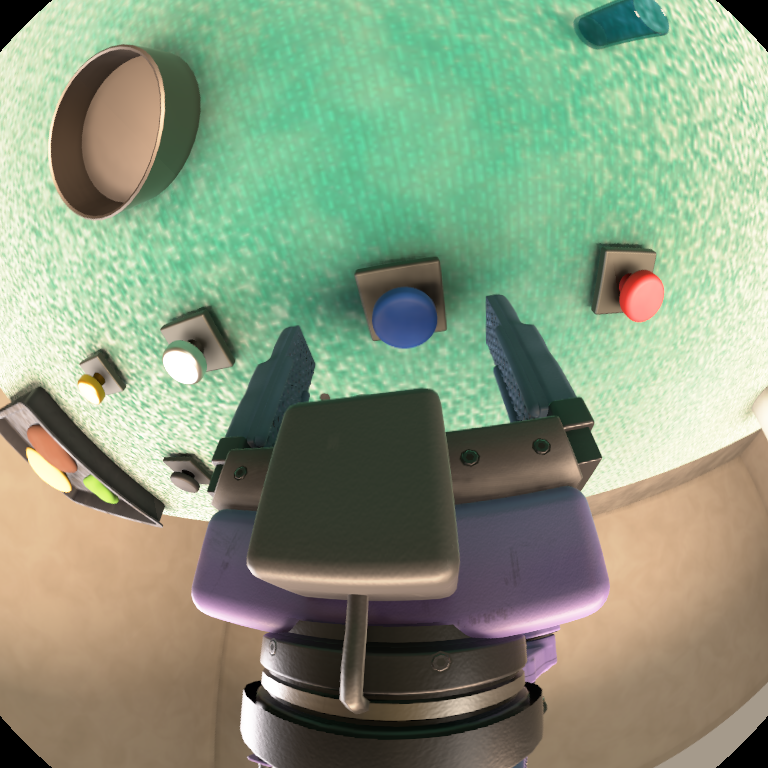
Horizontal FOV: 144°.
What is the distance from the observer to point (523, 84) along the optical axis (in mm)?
94

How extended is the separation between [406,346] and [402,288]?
0.03m

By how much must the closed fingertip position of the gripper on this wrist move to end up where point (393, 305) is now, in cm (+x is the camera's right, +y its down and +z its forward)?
(0.0, -1.3, -0.2)

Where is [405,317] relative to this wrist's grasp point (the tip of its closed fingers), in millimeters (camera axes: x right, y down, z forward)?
(6, -8, 3)

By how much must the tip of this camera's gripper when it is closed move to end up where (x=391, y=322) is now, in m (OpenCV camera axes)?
(-0.001, -0.006, 0.005)

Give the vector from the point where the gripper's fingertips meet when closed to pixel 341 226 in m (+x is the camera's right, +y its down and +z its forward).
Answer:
(-0.030, -0.064, 0.004)

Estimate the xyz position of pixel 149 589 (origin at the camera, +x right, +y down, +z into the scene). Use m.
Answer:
(-2.116, 1.854, 1.732)

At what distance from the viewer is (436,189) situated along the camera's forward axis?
0.470 ft

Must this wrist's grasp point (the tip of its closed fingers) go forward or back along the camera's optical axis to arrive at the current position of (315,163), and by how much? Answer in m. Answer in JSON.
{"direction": "back", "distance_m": 0.023}

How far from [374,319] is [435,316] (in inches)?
1.29

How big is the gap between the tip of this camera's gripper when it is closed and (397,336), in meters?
0.01

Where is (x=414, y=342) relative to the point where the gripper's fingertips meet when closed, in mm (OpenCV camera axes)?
(12, 4, 14)

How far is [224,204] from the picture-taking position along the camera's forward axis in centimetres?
14.5

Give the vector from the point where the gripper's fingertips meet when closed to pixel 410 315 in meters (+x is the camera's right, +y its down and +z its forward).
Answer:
(0.009, -0.009, 0.002)

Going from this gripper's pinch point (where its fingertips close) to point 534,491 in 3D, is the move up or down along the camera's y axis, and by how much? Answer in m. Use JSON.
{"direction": "down", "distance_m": 0.051}

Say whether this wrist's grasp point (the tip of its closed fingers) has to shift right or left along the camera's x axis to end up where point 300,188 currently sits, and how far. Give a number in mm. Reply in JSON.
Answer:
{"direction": "left", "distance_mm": 52}

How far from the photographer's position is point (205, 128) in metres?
0.11

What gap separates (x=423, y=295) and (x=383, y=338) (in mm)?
33

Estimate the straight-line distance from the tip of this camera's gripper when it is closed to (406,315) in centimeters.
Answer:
1.1

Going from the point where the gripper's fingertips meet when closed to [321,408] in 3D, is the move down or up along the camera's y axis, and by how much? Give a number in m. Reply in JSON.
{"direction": "down", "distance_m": 0.032}
